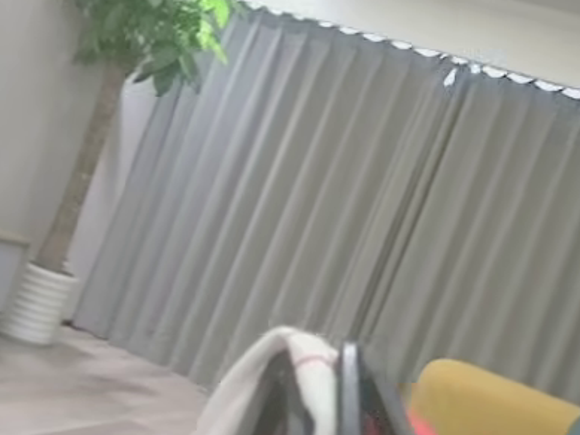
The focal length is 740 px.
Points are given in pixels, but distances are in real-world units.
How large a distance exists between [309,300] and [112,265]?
3.873 ft

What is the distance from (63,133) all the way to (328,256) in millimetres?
1435

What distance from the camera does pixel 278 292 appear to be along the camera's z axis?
3.888m

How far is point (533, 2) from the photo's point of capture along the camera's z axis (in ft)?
12.202

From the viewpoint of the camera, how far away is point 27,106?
133.67 inches

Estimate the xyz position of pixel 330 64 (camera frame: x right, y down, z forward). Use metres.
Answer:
(0.217, -0.805, 4.053)

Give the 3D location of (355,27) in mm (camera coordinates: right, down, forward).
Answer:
(349, -992, 4026)

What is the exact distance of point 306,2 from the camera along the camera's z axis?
4.144m

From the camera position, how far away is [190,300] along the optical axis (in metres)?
4.026

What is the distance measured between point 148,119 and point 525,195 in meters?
2.128

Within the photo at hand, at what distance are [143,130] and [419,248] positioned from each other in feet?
5.652

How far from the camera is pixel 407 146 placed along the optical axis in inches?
151.20

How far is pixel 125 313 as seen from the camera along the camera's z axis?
4.129m

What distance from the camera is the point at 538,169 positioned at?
3634 mm

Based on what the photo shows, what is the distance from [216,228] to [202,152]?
440mm

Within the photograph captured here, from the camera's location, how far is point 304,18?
4.137 meters

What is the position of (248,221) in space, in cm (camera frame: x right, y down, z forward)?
(-22.4, 2.6, 401.6)
